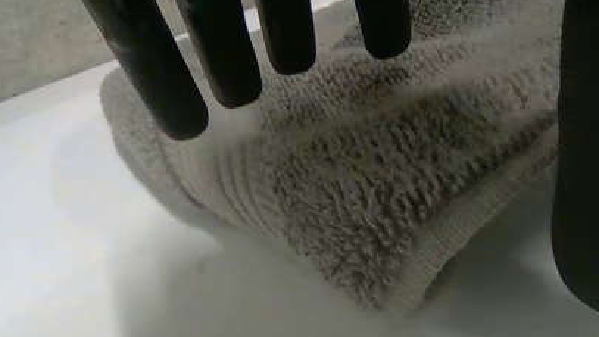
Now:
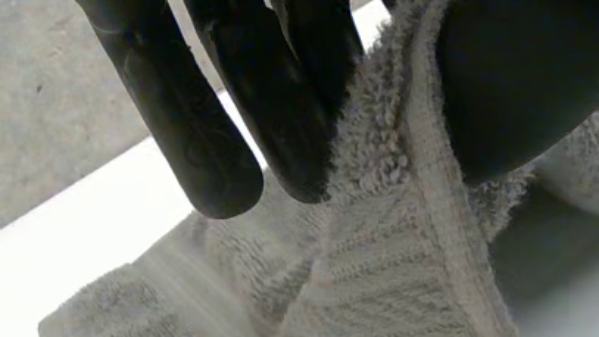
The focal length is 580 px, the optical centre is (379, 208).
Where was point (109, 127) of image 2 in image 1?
[53, 48]
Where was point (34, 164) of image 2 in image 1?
out of view
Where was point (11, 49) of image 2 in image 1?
out of view
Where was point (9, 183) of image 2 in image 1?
out of view
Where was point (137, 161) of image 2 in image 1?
[72, 85]
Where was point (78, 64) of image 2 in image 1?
out of view
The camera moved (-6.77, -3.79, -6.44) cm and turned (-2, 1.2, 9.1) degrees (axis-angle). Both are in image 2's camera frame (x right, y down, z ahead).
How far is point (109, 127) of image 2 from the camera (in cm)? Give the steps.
Match in image 1: (53, 48)
Lens distortion: small
Corrected for the turn = (53, 48) rotated by (2, -1.2, -9.1) degrees = (10, 80)
Parallax in x = 10 - 109 = -99 px
Pixels from centre = 10 - 379 = -369 px
Depth = (focal length * move right - pixels from centre * move ahead) / parallax = (580 * (-6.77) - (-369) * (-6.44)) / (-99) = (-3926.6 - 2376.36) / (-99) = -6302.96 / (-99) = 63.7 cm
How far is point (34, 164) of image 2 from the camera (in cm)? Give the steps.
Match in image 1: out of view, so can't triangulate
Depth by eye ~ 60.1 cm
